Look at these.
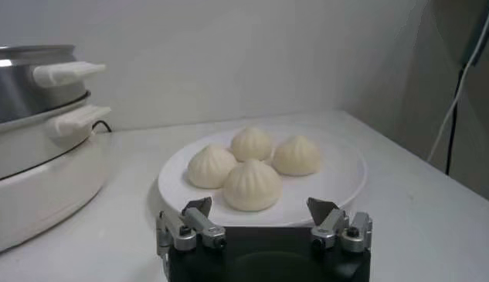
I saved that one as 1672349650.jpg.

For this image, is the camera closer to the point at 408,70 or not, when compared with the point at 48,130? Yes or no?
No
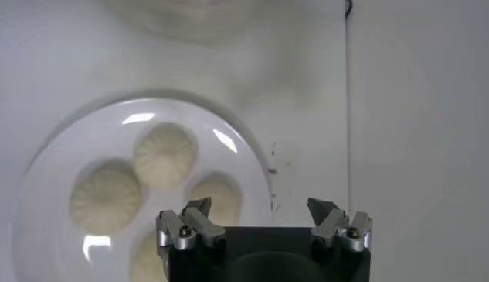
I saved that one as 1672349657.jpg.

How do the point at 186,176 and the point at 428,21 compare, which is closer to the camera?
The point at 186,176
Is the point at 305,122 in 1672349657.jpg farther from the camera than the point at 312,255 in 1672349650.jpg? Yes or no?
Yes
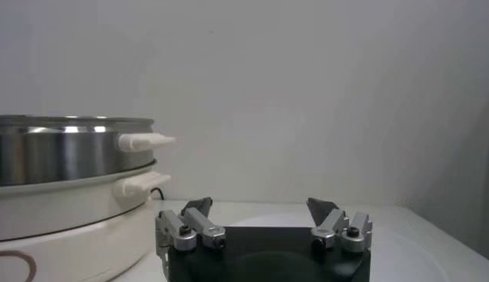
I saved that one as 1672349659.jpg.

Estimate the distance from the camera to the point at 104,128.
31.6 cm
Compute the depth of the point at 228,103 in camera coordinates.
69.4 cm
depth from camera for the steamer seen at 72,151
29.0 cm
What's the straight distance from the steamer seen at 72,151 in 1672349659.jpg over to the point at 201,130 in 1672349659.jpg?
42.8 cm
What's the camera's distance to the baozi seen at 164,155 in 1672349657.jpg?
34.8 cm
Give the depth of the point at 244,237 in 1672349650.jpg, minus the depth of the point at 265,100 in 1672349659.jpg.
-52.6 cm
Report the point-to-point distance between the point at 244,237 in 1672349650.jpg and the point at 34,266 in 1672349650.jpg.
27.4 cm
